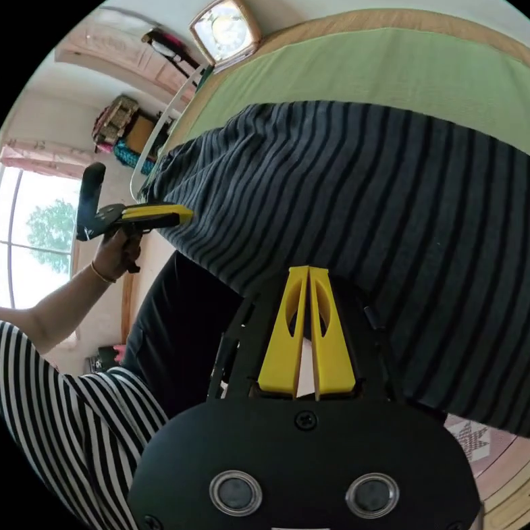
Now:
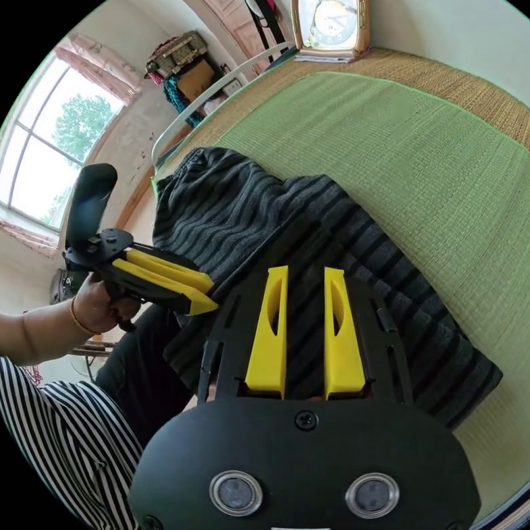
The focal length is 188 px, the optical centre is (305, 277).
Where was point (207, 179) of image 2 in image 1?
[175, 160]
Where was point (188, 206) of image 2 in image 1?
[169, 184]
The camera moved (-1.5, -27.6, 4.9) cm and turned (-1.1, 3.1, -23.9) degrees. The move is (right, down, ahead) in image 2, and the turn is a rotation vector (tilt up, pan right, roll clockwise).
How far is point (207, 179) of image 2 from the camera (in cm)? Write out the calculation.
Match in image 1: (175, 160)
Lens distortion: too large to triangulate
Depth by eye ≈ 34.9 cm
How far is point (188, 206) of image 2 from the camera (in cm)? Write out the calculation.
Match in image 1: (169, 184)
Lens distortion: too large to triangulate
Depth by eye ≈ 36.7 cm
